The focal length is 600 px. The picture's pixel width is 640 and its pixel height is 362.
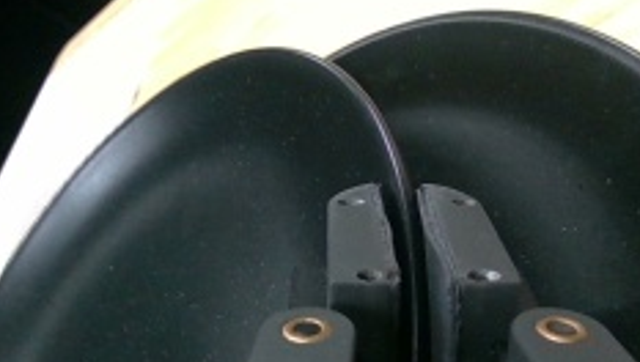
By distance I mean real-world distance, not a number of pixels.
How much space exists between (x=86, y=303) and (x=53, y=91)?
0.53 m

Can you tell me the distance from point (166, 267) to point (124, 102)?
0.29m

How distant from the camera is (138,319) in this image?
211 mm

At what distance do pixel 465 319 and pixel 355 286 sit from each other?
1.5 cm

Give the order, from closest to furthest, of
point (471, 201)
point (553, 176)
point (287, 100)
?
point (471, 201), point (553, 176), point (287, 100)

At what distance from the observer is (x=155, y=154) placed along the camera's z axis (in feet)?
0.73

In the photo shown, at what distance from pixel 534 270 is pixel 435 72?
64 mm

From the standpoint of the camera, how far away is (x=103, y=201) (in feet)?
0.76

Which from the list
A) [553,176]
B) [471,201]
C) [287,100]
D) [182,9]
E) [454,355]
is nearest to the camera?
[454,355]

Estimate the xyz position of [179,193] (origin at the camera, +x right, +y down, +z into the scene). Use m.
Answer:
(-0.050, 0.005, 0.217)

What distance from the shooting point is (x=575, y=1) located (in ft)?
0.60

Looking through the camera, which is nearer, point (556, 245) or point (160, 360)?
point (556, 245)

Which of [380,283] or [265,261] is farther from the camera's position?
[265,261]

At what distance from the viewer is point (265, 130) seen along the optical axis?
0.19 m

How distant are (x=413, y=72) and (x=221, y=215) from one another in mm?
80

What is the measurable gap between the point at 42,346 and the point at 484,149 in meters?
0.18

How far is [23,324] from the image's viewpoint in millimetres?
230

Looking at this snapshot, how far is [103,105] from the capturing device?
1.677ft

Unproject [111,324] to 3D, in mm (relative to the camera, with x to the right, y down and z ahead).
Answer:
(-75, 52, 217)

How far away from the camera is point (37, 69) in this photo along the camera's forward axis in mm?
1417

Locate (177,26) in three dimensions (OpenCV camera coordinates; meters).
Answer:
(-0.110, -0.120, 0.471)

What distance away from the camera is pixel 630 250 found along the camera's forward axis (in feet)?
0.38
